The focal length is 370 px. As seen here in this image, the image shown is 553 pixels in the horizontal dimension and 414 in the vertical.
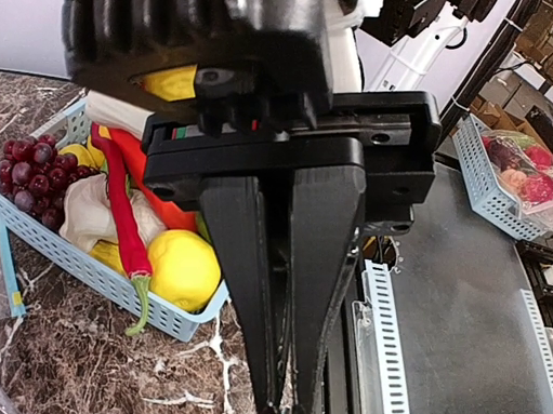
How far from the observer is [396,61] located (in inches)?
16.26

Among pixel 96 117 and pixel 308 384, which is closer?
pixel 308 384

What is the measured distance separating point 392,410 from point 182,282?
288 millimetres

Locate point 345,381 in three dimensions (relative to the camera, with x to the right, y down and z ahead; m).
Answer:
(0.080, 0.200, 0.390)

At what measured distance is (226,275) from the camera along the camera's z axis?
0.109 meters

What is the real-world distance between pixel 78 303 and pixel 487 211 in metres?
0.726

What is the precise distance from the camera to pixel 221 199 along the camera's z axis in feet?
0.364

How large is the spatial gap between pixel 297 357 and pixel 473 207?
0.708 metres

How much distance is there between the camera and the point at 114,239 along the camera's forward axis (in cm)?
34.6

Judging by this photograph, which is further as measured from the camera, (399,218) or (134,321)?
(134,321)

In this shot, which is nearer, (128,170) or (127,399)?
(127,399)

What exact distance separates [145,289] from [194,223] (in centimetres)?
9.3

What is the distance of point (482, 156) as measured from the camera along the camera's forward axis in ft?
2.285

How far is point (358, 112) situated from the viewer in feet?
0.375

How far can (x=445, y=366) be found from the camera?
1.446ft

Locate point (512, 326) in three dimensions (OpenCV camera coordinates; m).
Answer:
(0.411, 0.204, 0.532)

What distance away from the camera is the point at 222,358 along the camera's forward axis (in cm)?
36.6

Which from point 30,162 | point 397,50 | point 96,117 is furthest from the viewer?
point 397,50

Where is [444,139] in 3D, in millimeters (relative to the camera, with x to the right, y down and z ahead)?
(395, -161, 809)

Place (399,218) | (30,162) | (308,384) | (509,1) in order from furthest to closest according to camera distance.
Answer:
(509,1) → (30,162) → (399,218) → (308,384)

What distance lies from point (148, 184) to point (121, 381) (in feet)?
0.929

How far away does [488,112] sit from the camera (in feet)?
9.036

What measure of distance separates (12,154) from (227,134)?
289mm
